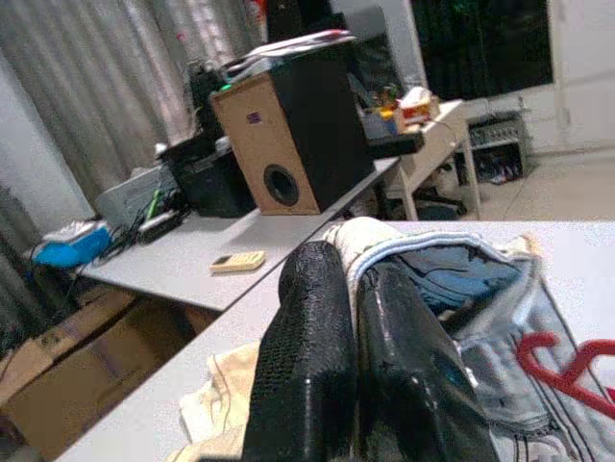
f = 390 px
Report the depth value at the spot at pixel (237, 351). 47.6 cm
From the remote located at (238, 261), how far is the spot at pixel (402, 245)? 71.7 cm
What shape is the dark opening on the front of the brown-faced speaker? The opening is round.
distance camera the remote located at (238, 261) 78.3 cm
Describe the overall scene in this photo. The photo shows an indoor room with pale tables, where a dark gripper is at a pile of fabric that includes denim. A large box-shaped speaker and other items sit on a table to the left, with curtains behind them. A cardboard box is below that table, and another cluttered desk stands in the background.
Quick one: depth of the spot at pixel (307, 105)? 83.9 cm
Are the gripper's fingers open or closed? The gripper's fingers look nearly closed, with fabric between them.
